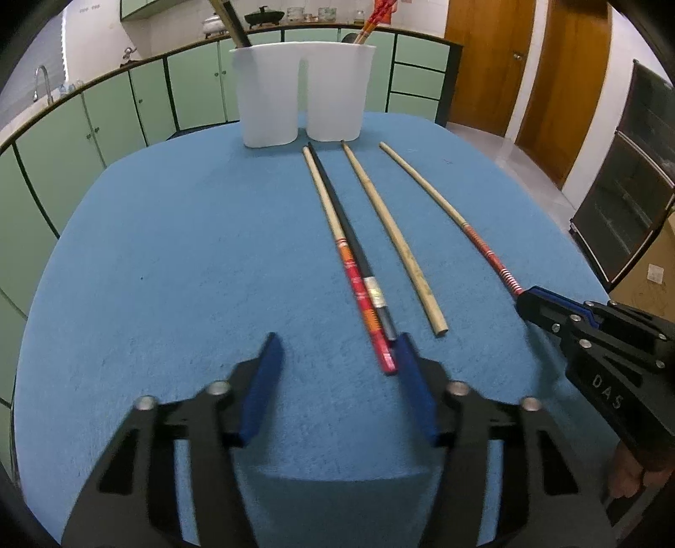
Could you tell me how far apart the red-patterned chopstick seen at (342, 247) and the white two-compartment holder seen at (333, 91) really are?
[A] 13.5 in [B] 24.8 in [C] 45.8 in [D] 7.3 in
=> D
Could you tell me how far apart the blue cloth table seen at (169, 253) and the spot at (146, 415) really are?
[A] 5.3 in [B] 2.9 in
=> A
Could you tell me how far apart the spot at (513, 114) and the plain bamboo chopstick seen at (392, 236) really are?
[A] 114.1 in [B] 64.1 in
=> A
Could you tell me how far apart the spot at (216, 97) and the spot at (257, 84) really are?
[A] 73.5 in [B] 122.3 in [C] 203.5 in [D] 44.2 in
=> A
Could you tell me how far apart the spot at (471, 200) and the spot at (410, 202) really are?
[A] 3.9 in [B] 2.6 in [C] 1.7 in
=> B
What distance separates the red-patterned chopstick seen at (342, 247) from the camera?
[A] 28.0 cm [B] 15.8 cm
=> B
